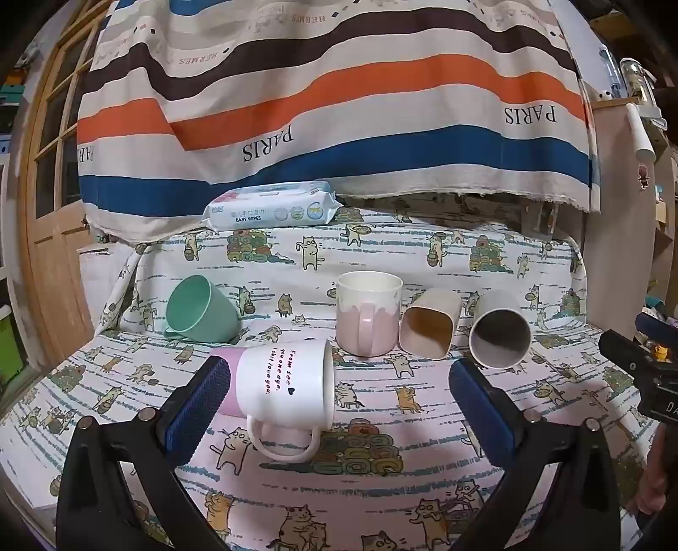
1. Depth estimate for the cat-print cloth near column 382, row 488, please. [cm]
14.5 centimetres
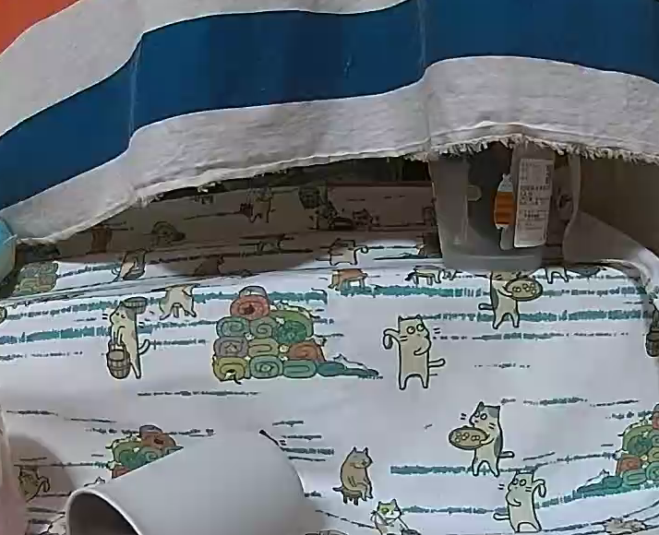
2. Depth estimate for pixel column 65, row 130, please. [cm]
41.8 centimetres
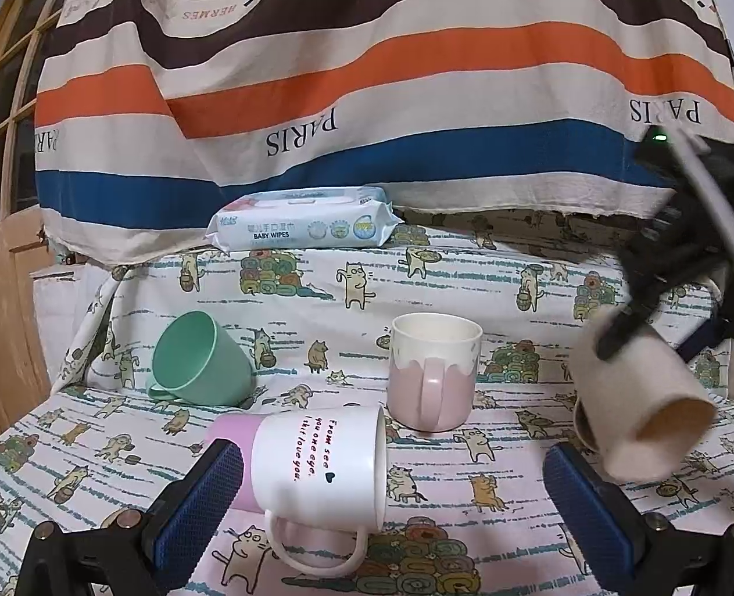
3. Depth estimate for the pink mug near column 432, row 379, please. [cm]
28.3 centimetres
